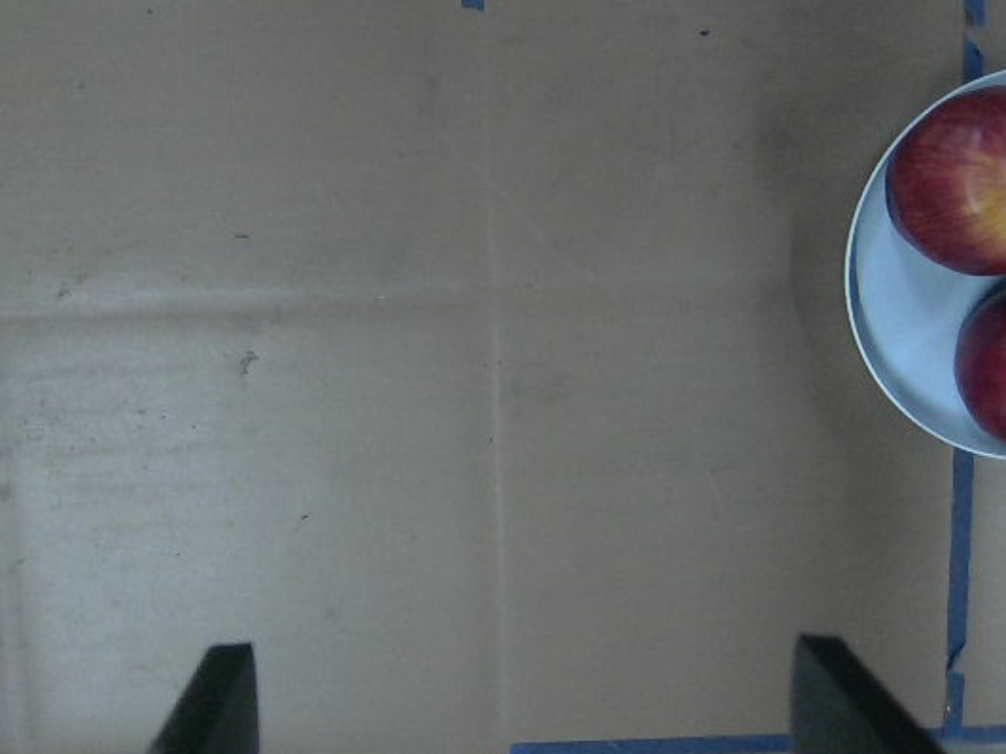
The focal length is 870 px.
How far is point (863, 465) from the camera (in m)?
0.43
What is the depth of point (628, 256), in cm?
42.4
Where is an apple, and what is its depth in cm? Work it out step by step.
Position in the image: (972, 169)
Opposite edges: (970, 93), (970, 273)
Apparent size = 273 - 93 = 180 px
Physical size ~ 7.6 cm
Depth = focal length * physical size / apparent size = 870 * 7.6 / 180 = 36.7 cm
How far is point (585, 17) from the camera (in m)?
0.41
